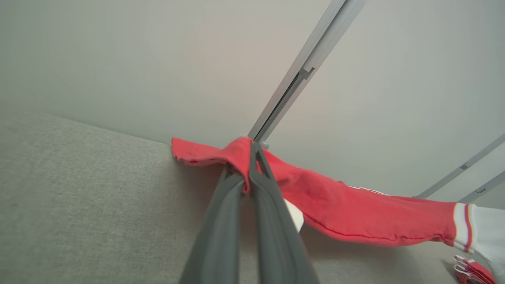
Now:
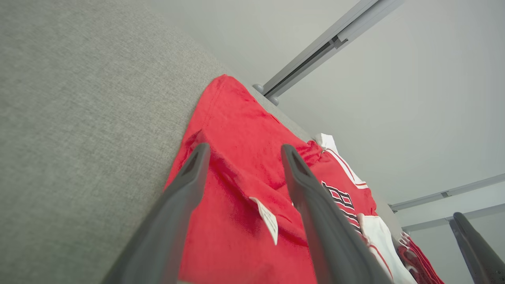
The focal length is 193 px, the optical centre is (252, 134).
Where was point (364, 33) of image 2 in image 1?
[328, 56]
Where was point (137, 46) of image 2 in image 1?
[79, 223]
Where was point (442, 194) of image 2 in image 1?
[461, 168]
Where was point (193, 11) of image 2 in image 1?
[151, 93]
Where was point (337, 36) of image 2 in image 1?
[302, 68]
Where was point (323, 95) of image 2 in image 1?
[309, 123]
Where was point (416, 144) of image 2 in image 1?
[418, 135]
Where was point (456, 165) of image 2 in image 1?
[464, 139]
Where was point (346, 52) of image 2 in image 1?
[316, 81]
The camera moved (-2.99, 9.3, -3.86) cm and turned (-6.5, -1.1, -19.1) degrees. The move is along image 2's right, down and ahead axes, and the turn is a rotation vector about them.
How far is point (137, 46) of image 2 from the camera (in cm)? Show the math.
In image 1: (79, 223)
Lens distortion: too large to triangulate
Estimated depth ≈ 18.9 cm
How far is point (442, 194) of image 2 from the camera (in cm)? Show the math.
In image 1: (461, 168)
Lens distortion: too large to triangulate
Estimated depth ≈ 97.9 cm
